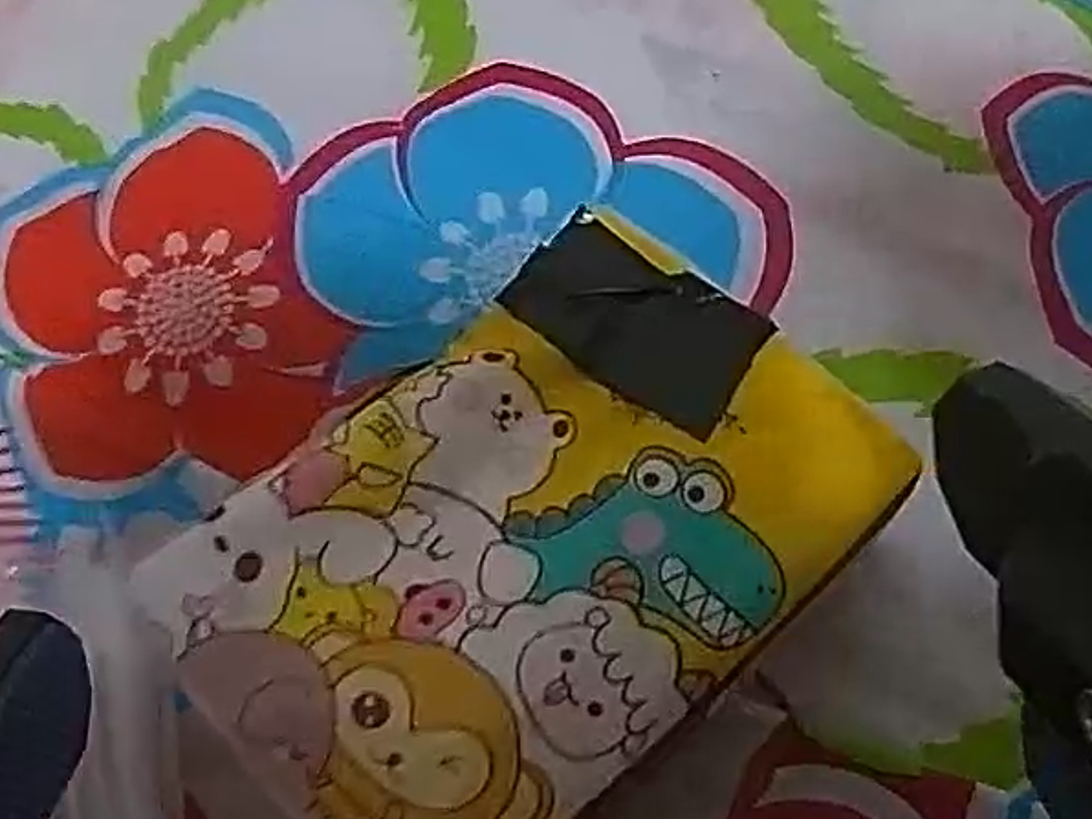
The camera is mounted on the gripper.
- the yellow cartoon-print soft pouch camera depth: 109 millimeters.
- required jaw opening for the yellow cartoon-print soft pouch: 47 millimeters.
